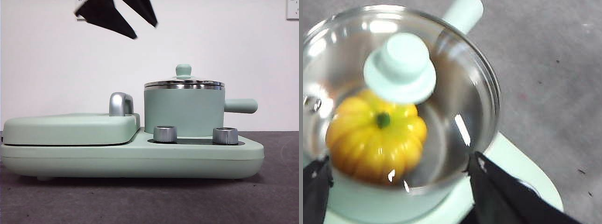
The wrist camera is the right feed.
How much left-right adjustment before the fingers are lined up with the pumpkin located at (377, 144) (cm)? left by 1.9
How much left-right adjustment before the fingers are lined up with the lid located at (391, 80) (cm)? left by 0.7
How far does the camera sit from the lid located at (391, 80) (cm)? 23.1
